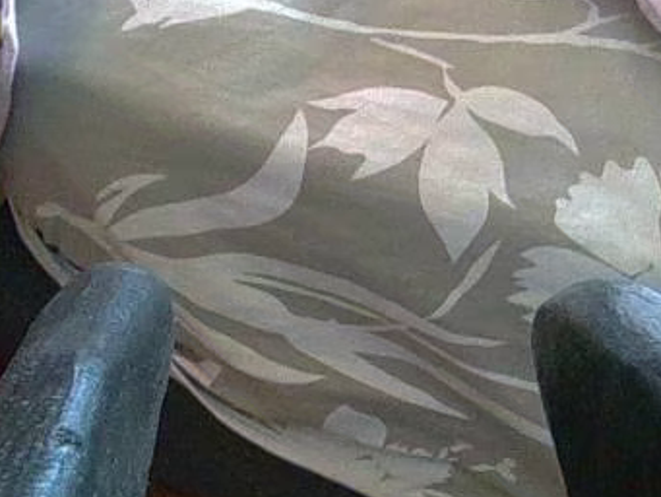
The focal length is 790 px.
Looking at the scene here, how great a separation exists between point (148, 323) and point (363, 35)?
0.22 m

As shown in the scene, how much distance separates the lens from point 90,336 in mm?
76

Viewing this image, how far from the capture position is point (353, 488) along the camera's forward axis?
0.41 m

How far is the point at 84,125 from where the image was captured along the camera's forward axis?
30.9 centimetres

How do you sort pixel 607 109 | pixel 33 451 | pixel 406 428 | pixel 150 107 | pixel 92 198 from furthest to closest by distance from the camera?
pixel 406 428 > pixel 92 198 > pixel 150 107 > pixel 607 109 > pixel 33 451

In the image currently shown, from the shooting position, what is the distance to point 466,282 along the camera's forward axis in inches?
11.15

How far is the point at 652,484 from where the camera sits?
0.07 meters

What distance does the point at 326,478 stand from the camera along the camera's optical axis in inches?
16.57

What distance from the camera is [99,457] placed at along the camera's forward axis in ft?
0.22

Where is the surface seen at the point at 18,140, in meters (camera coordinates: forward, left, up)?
(0.333, 0.135, 0.046)

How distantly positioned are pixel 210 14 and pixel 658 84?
15.9 centimetres

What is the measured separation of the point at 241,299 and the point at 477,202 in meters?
0.12

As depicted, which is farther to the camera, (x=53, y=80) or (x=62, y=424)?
(x=53, y=80)

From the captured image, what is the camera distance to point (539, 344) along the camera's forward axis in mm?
104

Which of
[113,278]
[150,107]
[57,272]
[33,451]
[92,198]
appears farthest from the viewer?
[57,272]

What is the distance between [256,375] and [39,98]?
0.511 feet

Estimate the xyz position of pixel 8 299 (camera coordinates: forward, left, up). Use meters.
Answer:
(0.437, 0.184, -0.029)

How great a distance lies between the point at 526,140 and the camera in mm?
267

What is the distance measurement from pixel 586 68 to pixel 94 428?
24.2cm

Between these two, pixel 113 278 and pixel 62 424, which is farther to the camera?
pixel 113 278

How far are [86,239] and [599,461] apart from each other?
0.31 metres

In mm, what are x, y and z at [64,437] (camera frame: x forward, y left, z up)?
(62, 22, -15)

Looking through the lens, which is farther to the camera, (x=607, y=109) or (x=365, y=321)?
(x=365, y=321)
